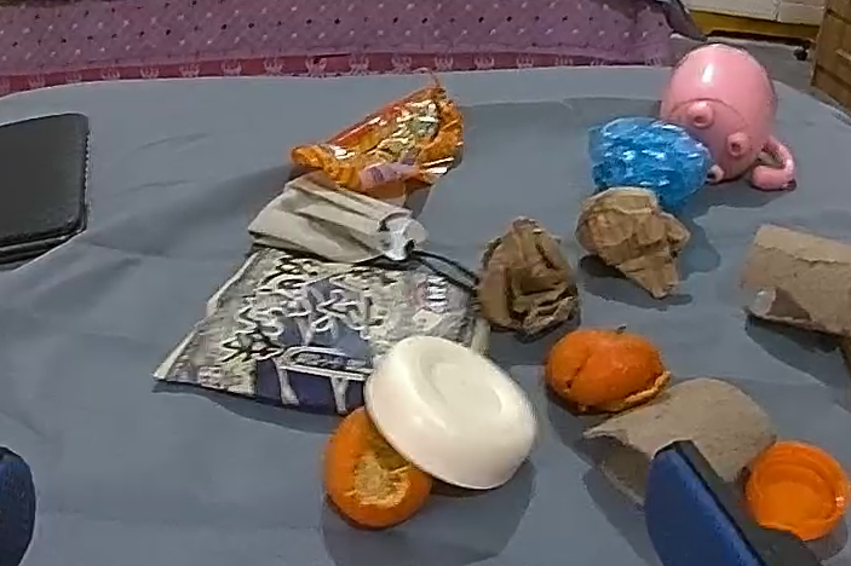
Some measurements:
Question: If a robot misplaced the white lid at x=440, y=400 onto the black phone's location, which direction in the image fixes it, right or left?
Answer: Right.

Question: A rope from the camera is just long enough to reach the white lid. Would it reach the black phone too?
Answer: No.

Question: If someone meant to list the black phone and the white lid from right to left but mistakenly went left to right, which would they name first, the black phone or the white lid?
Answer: The black phone.

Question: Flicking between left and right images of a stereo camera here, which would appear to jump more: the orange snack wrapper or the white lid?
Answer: The white lid.

